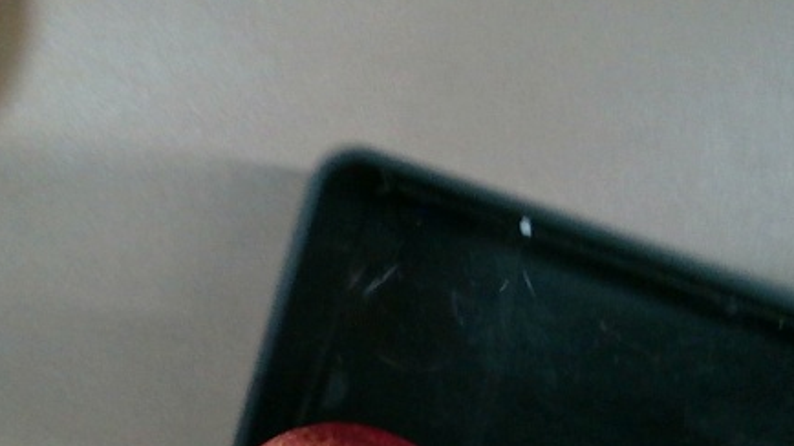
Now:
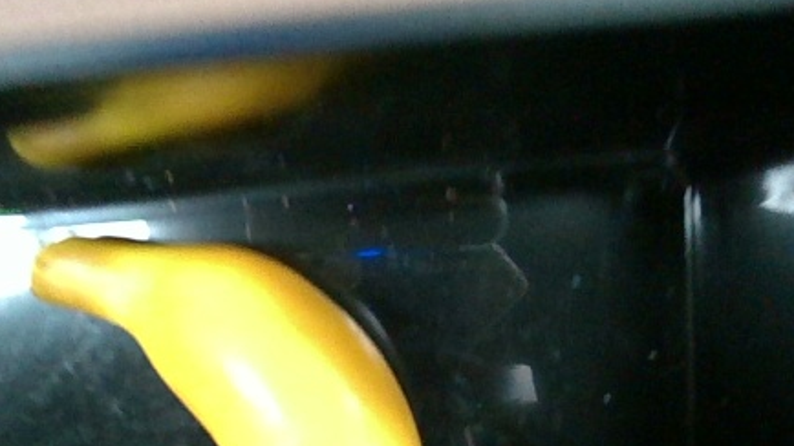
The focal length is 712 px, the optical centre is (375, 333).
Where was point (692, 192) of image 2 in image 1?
out of view
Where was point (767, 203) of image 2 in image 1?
out of view
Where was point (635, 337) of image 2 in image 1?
out of view
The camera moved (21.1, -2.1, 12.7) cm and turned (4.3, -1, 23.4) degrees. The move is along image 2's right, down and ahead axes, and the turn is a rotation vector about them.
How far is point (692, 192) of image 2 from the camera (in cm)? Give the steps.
Same point in image 1: out of view, so can't triangulate
Depth ≈ 16.1 cm
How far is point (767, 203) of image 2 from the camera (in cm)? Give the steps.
Same point in image 1: out of view, so can't triangulate
Depth ≈ 14.4 cm
